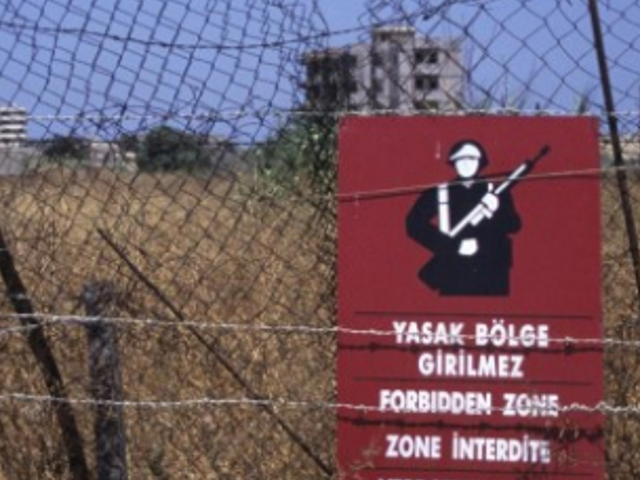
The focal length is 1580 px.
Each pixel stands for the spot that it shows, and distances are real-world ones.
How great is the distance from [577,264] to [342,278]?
0.58 meters

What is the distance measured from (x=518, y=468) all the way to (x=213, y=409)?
91 centimetres

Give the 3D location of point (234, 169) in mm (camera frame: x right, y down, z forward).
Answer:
(-224, -185, 4144)

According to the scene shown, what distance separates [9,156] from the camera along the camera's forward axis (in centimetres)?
420

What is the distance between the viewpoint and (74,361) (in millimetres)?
4492

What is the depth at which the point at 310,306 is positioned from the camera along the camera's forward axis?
14.0 ft

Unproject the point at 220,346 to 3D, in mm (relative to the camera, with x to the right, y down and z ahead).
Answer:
(-279, 296, 4398)

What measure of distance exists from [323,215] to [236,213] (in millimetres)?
253

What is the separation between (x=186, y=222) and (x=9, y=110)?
0.55m

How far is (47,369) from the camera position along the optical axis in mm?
4213

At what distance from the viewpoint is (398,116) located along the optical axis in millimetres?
3984

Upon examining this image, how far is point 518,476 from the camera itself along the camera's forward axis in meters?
3.91

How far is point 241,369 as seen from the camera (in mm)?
4402

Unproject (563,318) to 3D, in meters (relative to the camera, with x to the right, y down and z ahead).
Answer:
(0.60, 0.19, 3.91)

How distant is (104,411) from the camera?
407cm

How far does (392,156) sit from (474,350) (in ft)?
1.71

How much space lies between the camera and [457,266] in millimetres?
3913

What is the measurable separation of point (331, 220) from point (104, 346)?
2.23ft
